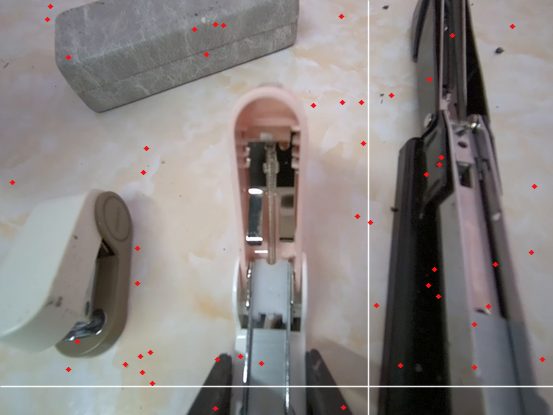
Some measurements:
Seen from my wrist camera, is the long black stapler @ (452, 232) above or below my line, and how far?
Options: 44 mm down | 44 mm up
44 mm up

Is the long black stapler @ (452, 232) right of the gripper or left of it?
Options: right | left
right

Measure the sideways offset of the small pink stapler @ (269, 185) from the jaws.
2 mm to the right.

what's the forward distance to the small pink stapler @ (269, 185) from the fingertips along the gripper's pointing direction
11 mm.

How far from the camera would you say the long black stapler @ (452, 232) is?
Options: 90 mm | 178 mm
90 mm

